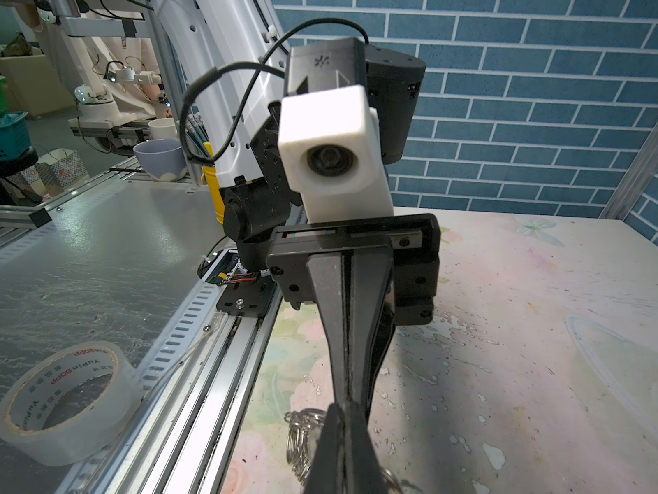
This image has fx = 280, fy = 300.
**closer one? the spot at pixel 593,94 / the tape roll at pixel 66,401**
tape roll at pixel 66,401

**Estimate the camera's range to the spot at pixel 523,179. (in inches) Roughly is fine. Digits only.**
25

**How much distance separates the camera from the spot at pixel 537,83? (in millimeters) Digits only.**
544

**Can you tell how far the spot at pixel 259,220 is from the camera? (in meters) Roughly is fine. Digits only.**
0.38

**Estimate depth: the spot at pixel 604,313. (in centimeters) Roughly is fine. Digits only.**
39

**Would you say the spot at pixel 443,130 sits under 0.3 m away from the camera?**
No

